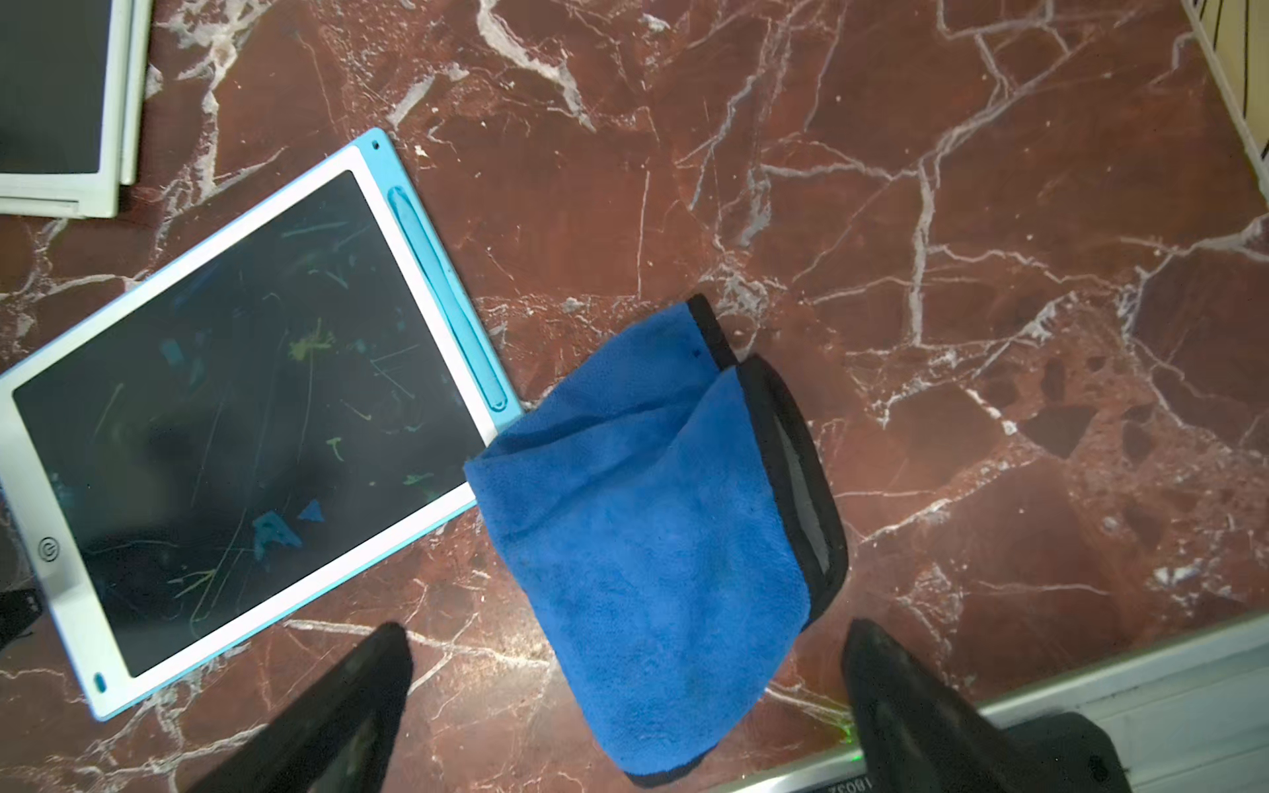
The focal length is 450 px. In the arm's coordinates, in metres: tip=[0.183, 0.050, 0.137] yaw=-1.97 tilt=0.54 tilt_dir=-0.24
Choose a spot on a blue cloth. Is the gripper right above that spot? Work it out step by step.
Blue cloth: pixel (623, 488)
Going straight down, the gripper lands at: (649, 534)
Error right in the picture ≈ -0.011 m
Error up in the picture ≈ 0.018 m
Picture right, in the arm's axes = (cos(yaw), sin(yaw)) = (cos(-1.97), sin(-1.97)) = (-0.389, -0.921)
Picture up, in the arm's axes = (-sin(yaw), cos(yaw)) = (0.921, -0.389)
Move = error right × picture right + error up × picture up = -0.011 × (-0.389, -0.921) + 0.018 × (0.921, -0.389) = (0.021, 0.003) m
Target = tip + move = (0.183, 0.050) + (0.021, 0.003) = (0.204, 0.053) m
Distance to move = √(0.021² + 0.003²) = 0.021 m
Lined up (within 0.02 m)? 0.021 ≥ 0.02, so no
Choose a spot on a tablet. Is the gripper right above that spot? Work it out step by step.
Tablet: pixel (244, 431)
Going straight down, the gripper lands at: (649, 534)
Error right in the picture ≈ -0.223 m
Error up in the picture ≈ 0.039 m
Picture right, in the arm's axes = (cos(yaw), sin(yaw)) = (cos(-1.97), sin(-1.97)) = (-0.389, -0.921)
Picture up, in the arm's axes = (-sin(yaw), cos(yaw)) = (0.921, -0.389)
Move = error right × picture right + error up × picture up = -0.223 × (-0.389, -0.921) + 0.039 × (0.921, -0.389) = (0.123, 0.190) m
Target = tip + move = (0.183, 0.050) + (0.123, 0.190) = (0.306, 0.240) m
Distance to move = √(0.123² + 0.190²) = 0.226 m
Lined up (within 0.02 m)? 0.226 ≥ 0.02, so no
